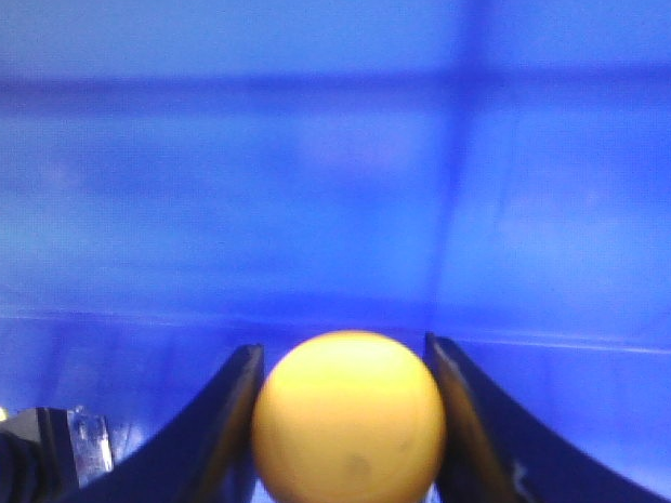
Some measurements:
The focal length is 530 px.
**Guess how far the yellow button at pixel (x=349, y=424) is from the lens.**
84mm.

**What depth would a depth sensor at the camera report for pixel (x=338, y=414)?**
85mm.

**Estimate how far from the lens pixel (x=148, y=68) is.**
68mm.

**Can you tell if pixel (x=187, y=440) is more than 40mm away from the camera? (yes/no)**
Yes.

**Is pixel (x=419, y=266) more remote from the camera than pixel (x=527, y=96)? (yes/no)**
Yes.

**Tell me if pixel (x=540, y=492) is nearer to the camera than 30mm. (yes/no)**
No.

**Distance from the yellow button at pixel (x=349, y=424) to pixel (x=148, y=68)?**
59mm.

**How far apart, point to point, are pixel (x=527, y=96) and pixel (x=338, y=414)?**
54mm.

